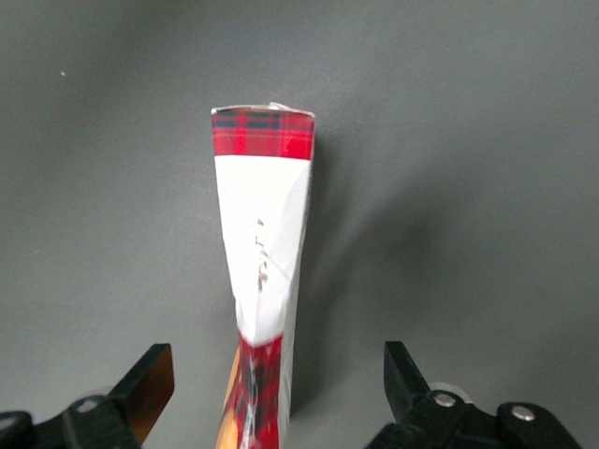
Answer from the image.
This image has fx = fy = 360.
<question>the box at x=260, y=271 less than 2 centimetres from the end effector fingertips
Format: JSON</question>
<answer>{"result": false}</answer>
